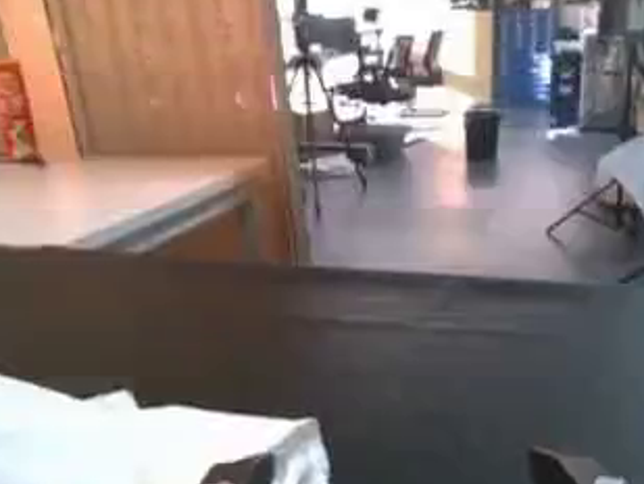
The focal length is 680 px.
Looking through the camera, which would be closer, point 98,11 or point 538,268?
point 98,11

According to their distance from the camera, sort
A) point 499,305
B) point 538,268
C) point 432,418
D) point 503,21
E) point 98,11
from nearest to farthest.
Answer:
point 432,418 → point 499,305 → point 98,11 → point 538,268 → point 503,21

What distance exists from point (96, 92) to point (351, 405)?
1402 mm

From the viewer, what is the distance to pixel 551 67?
660.8cm

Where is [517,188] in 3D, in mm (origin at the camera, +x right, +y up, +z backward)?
(1273, 340, -4363)

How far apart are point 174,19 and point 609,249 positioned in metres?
2.34

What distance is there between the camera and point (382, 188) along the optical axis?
184.16 inches

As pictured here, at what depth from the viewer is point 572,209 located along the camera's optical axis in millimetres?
3667

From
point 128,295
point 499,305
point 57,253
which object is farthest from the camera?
point 57,253

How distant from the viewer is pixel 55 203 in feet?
3.64

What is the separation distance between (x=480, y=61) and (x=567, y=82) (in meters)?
0.86

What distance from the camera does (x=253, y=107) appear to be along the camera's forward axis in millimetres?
1571

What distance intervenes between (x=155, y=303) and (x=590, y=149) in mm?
5275

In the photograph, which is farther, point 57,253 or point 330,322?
point 57,253

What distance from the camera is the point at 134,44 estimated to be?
62.79 inches

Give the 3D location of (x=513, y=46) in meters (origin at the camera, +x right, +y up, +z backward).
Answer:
(1.871, 1.880, -6.640)

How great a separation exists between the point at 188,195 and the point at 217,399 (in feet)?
2.26

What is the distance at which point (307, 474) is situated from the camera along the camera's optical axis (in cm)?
33.8

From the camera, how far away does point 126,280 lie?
0.72 m

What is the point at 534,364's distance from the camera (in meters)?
0.47

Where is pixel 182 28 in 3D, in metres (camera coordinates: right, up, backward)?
(-0.303, 0.464, -1.558)

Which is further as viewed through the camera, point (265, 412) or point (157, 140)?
point (157, 140)

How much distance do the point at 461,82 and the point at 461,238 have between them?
3663mm
